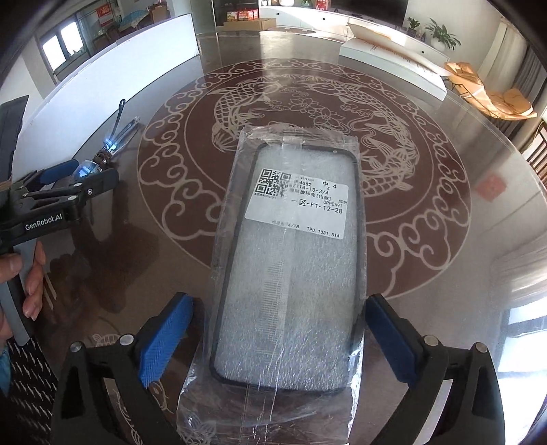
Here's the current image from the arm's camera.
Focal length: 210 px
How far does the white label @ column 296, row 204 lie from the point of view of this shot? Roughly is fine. 123 mm
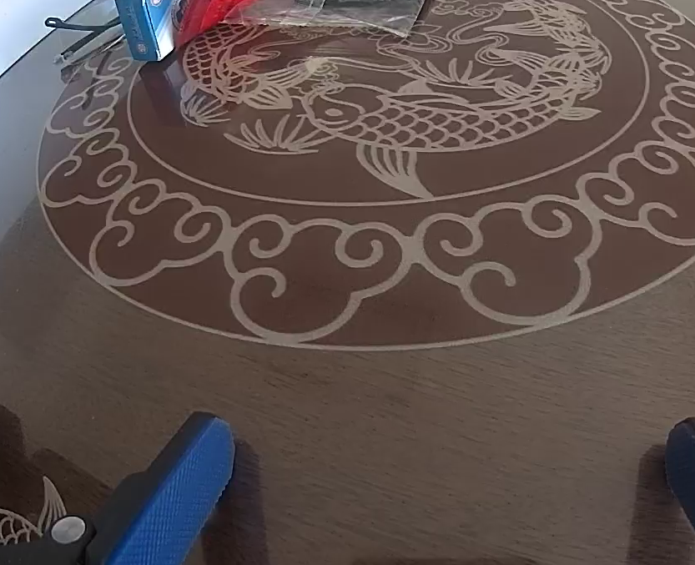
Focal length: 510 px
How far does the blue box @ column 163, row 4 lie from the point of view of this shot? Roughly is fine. 225 mm
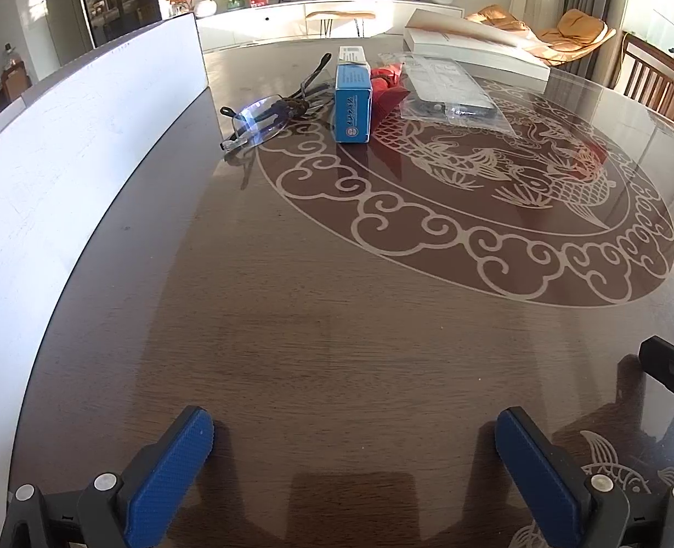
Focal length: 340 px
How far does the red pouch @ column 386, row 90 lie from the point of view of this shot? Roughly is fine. 214 mm
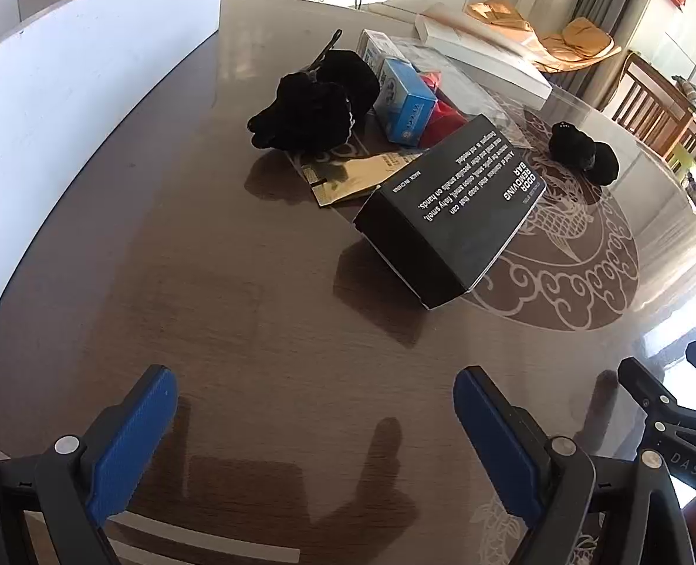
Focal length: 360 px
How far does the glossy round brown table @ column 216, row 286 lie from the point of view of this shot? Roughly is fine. 152 mm
